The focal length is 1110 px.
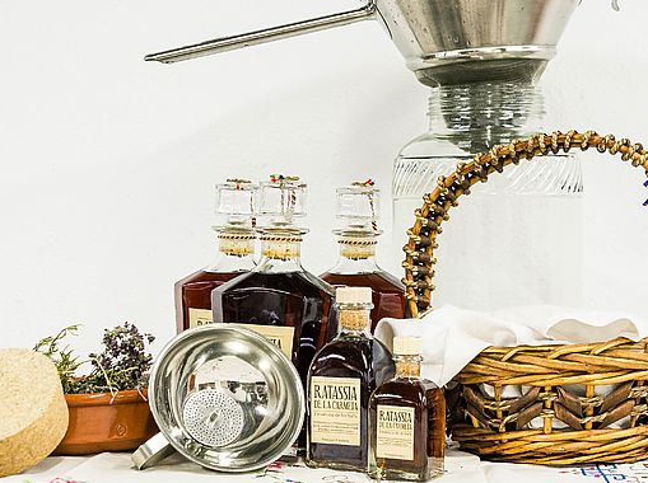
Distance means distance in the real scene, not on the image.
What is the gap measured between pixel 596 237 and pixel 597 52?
0.23m

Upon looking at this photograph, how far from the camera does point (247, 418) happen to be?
2.96 ft

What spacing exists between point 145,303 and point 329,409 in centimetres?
62

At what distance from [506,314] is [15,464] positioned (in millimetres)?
439

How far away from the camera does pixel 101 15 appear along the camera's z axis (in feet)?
4.68

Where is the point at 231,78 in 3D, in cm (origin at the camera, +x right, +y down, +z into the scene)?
(-12, -21, 143)

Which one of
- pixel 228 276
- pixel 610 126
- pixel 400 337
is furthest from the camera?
pixel 610 126

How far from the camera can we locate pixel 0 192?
1.44 metres

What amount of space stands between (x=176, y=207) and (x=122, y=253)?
3.6 inches

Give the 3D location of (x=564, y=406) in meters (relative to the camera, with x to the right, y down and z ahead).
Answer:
(0.19, 0.13, 0.88)

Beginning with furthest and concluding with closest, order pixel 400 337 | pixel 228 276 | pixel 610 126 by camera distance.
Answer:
pixel 610 126 > pixel 228 276 > pixel 400 337

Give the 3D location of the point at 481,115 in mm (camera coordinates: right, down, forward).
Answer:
(154, -123, 1086)

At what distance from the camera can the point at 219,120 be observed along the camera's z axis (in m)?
1.43

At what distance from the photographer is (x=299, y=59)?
142cm

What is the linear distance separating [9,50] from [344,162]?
45 centimetres

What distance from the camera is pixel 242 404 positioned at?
2.96ft

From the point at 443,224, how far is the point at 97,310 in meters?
0.53

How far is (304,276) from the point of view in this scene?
3.10ft

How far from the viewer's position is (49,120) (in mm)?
1431

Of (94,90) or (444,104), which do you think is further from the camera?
(94,90)

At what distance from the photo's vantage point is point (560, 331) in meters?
0.96

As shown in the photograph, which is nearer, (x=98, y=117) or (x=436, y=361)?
(x=436, y=361)

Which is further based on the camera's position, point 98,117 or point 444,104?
point 98,117
